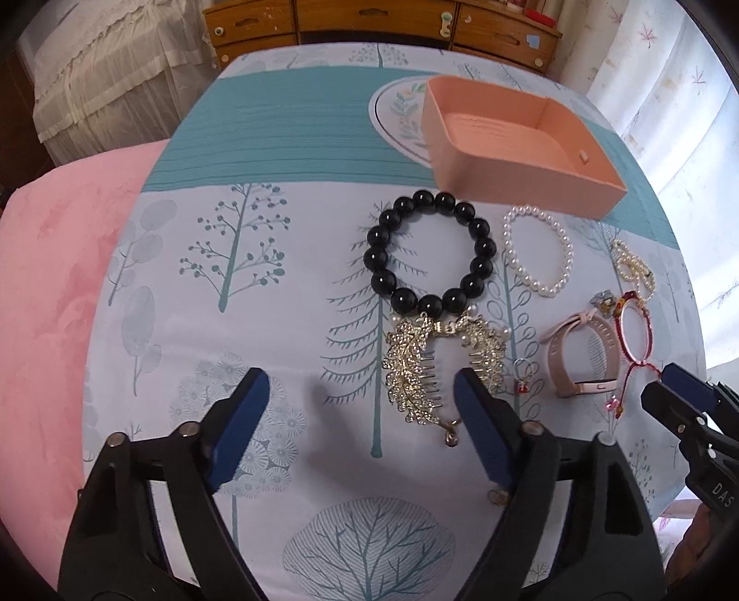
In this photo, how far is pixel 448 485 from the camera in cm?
13.8

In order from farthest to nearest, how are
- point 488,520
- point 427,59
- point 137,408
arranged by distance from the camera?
point 427,59
point 137,408
point 488,520

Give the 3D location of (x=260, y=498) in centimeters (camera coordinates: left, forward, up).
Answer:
(6.3, 13.3, -12.7)

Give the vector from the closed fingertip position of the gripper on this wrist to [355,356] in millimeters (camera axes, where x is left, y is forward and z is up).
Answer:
(4, 38, -4)

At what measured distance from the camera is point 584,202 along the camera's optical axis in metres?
0.194

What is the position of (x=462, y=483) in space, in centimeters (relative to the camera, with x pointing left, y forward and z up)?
(-6.1, 13.8, -11.7)

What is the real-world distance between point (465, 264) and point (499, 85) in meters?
0.215

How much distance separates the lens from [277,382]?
6.38 inches

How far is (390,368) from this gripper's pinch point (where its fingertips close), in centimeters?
4.0

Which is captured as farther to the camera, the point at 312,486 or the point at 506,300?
the point at 506,300

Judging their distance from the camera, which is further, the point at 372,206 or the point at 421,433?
the point at 372,206

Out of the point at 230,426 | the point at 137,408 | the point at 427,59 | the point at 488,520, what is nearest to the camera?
the point at 230,426

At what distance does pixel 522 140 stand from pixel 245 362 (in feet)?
1.132

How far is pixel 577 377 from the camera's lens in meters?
0.160

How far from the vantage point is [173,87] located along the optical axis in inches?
28.82

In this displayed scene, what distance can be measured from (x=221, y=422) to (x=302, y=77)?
0.400 meters

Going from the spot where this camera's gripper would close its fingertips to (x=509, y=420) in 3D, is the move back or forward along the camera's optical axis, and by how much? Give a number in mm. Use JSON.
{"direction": "back", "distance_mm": 54}

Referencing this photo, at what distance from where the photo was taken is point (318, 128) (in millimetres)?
248

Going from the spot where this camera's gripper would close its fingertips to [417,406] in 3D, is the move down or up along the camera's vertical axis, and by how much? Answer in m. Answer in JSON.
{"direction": "down", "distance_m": 0.033}

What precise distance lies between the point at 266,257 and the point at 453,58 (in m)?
0.460

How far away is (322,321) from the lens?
0.579 feet

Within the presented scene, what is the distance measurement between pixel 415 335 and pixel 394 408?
4.7 cm

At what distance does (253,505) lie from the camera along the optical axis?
0.429 ft

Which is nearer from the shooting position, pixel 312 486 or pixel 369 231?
pixel 312 486

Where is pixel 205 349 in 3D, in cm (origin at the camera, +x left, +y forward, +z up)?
(10.5, 16.8, -3.8)

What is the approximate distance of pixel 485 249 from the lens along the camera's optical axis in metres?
0.184

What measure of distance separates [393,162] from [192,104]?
120.9cm
